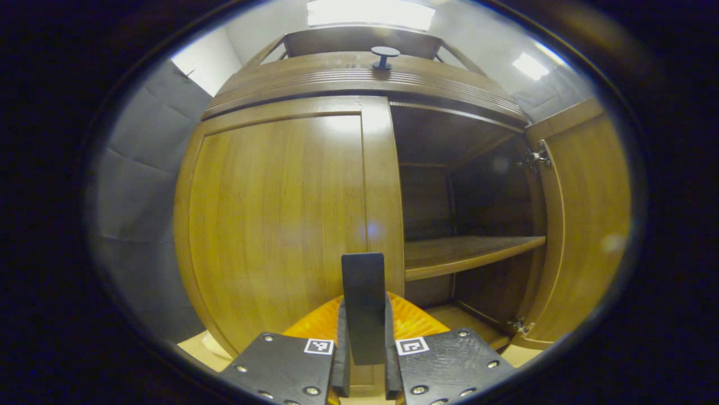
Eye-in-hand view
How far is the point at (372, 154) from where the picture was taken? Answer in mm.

168 mm

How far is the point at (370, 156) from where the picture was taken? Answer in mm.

167 mm

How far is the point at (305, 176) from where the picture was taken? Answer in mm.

168 mm

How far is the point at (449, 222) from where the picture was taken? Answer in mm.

500 mm

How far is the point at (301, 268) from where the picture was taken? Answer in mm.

156 mm

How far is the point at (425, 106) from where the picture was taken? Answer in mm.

200 mm

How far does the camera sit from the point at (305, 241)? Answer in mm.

161 mm

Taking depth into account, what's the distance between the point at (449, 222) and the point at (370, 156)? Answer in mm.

440 mm

